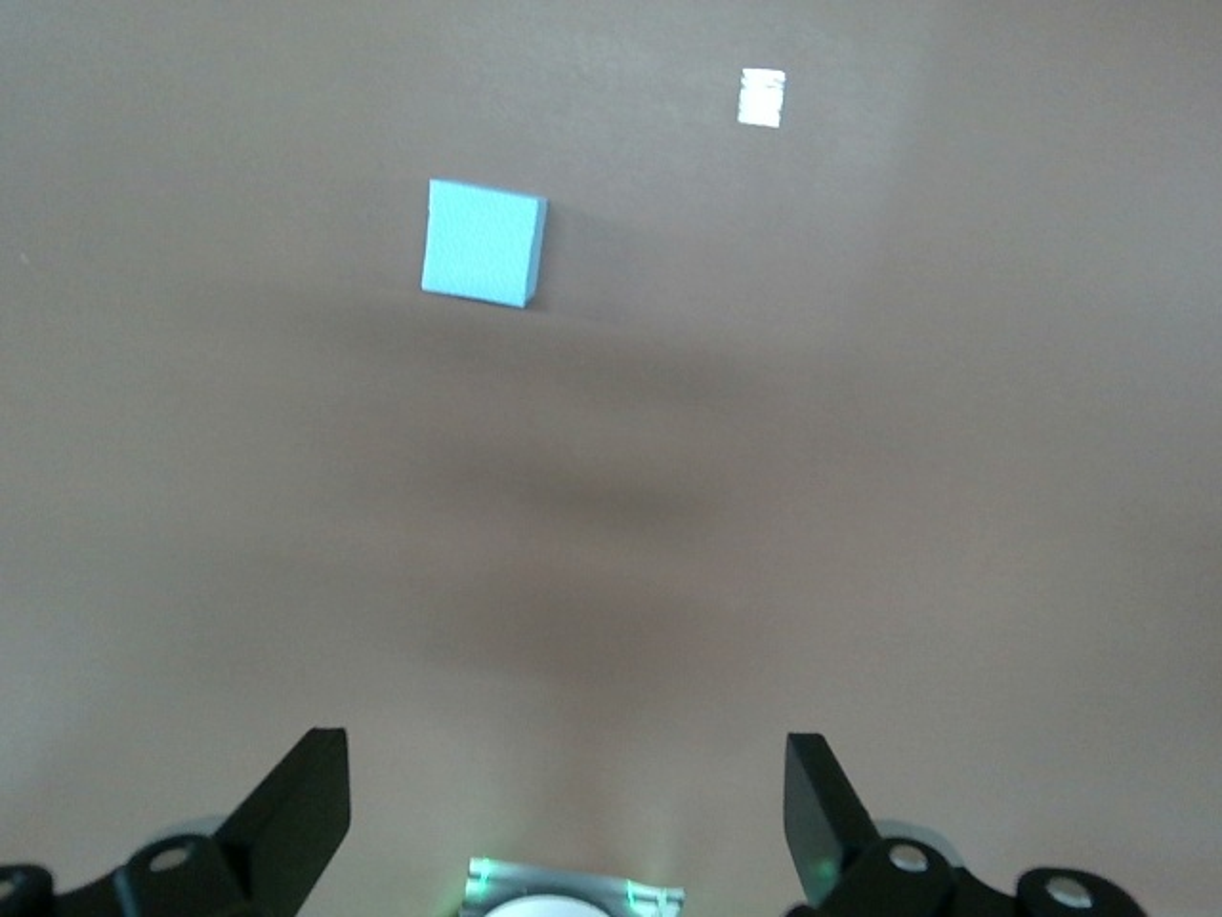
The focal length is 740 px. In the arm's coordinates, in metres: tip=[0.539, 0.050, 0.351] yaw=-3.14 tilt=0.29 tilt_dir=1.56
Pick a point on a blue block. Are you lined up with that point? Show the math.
Blue block: at (484, 243)
Going straight down, the gripper lands at: (602, 359)
Error right in the image ≈ -0.064 m
Error up in the image ≈ 0.082 m
Image right, in the arm's axes = (cos(yaw), sin(yaw)) = (cos(-3.14), sin(-3.14)) = (-1.000, -0.002)
Image up, in the arm's axes = (-sin(yaw), cos(yaw)) = (0.002, -1.000)
Move = error right × image right + error up × image up = -0.064 × (-1.000, -0.002) + 0.082 × (0.002, -1.000) = (0.064, -0.082) m
New position = tip + move = (0.539, 0.050) + (0.064, -0.082) = (0.603, -0.032) m
Length of the move = √(0.064² + (-0.082)²) = 0.104 m
Lined up (within 0.02 m)? 0.104 ≥ 0.02, so no
